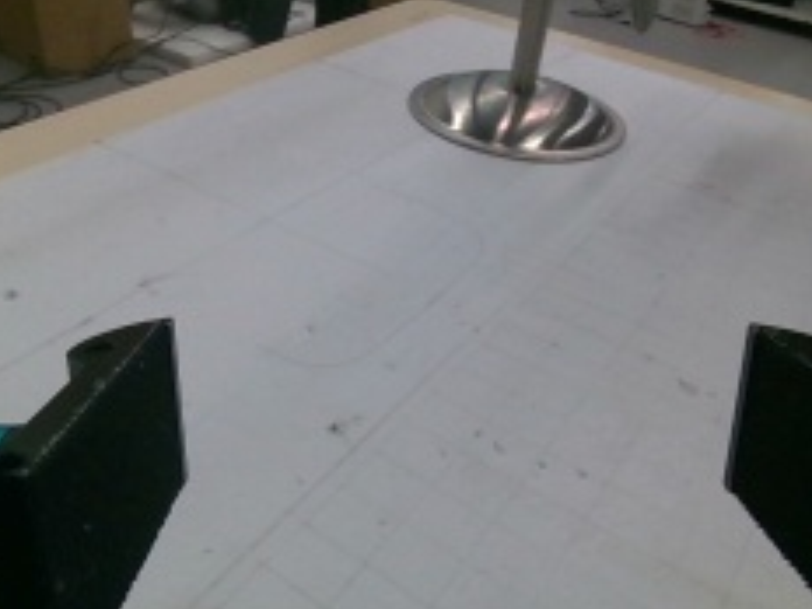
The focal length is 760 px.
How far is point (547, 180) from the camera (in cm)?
45.3
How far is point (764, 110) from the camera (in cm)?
58.2
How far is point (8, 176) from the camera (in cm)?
40.0
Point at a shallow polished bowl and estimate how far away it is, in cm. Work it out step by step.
Position in the image: (554, 127)
Opposite edges: (410, 98), (621, 133)
Span in pixels = sqrt((621 - 410)**2 + (133 - 98)**2) = 214 px
Actual span ~ 14.4 cm
Depth = focal length * actual span / span in pixels = 760 * 14.4 / 214 = 51.1 cm
